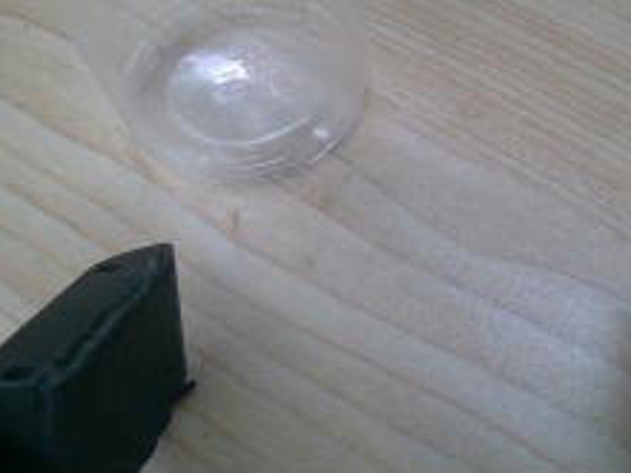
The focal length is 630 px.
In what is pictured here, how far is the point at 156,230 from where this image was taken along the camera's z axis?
0.116 m

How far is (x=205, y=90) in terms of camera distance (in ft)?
0.422

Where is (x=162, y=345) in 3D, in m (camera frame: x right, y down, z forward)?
(-0.019, 0.014, 0.081)

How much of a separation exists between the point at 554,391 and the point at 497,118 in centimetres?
5.5

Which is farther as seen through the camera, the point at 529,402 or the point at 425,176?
the point at 425,176

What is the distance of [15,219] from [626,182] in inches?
4.50

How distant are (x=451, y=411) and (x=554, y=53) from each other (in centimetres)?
8.1

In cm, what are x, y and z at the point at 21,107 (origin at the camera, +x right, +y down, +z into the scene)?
(-6.0, -2.6, 13.3)

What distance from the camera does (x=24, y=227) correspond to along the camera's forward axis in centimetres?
11.9

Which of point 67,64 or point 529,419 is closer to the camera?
point 529,419

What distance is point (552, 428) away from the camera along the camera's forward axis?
94 mm

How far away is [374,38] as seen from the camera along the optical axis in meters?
0.136

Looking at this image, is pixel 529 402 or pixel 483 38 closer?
pixel 529 402

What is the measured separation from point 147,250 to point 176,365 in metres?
0.021

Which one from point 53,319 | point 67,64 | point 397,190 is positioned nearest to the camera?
point 53,319

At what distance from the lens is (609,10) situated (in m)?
0.135

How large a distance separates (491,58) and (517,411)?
75 mm

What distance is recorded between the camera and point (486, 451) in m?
0.093

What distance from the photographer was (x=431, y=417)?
0.096 metres

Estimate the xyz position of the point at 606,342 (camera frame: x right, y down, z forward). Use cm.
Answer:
(4.8, 1.8, 9.9)

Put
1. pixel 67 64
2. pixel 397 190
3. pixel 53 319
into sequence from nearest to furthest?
pixel 53 319 → pixel 397 190 → pixel 67 64

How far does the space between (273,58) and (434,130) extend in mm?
35

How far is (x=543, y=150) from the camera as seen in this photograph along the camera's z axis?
0.388 feet
